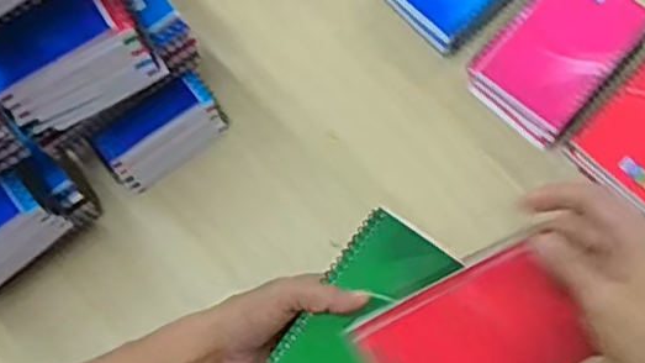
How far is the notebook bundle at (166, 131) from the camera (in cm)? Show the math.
Opposite edges: (107, 168), (214, 96)
Actual size ≈ 9.7 cm
Apparent size = sqrt((214 - 107)^2 + (168 - 96)^2) = 129 px
Focal length ≈ 750 px
Depth = focal length * actual size / apparent size = 750 * 9.7 / 129 = 56.4 cm
